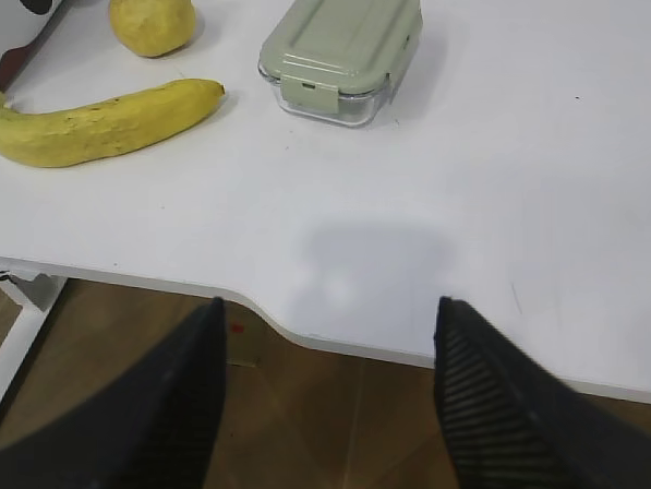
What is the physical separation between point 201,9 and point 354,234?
317 mm

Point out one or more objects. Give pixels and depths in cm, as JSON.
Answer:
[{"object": "pear", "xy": [152, 15], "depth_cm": 45.7}]

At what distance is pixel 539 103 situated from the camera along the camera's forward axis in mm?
447

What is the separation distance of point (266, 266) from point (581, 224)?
224 mm

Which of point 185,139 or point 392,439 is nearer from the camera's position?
point 185,139

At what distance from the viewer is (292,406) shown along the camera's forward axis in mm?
1200

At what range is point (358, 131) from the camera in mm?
437

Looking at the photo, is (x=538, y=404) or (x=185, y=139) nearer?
(x=538, y=404)

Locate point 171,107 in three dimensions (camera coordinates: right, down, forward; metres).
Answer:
(-0.120, -0.107, 0.416)

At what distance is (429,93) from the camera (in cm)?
45.9

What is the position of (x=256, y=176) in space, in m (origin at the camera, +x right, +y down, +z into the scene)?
(-0.053, -0.053, 0.414)

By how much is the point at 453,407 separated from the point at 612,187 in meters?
0.352

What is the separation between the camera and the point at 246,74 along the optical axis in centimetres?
48.1

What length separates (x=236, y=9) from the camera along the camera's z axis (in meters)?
0.538

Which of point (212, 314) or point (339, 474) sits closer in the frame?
point (212, 314)

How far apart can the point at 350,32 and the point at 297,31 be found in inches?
1.65

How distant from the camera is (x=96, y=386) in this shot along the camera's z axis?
3.965 feet

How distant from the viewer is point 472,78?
0.469 m
